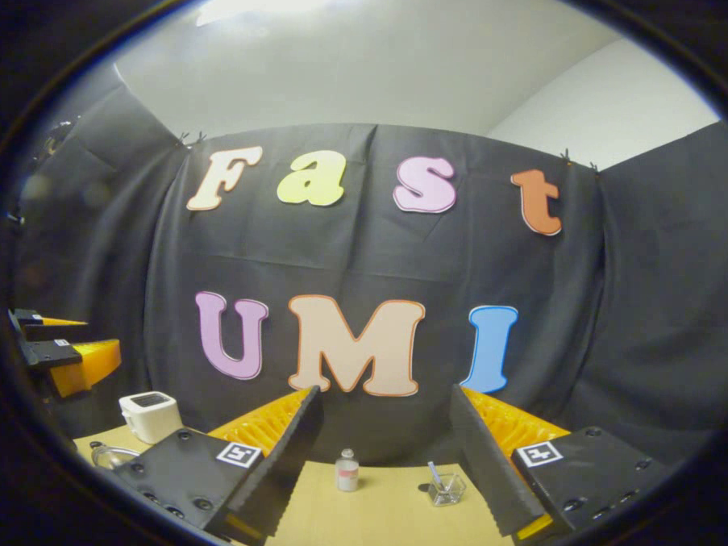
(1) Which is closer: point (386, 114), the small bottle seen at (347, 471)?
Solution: It looks like the small bottle seen at (347, 471) is nearer.
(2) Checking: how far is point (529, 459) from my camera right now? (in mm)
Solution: Roughly 48 mm.
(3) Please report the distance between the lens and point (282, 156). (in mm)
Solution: Approximately 793 mm.
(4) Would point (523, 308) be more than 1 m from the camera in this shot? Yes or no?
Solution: No
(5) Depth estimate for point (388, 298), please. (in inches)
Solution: The camera is 27.7 in from point (388, 298).
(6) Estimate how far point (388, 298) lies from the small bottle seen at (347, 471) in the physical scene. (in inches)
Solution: That's roughly 21.7 in.
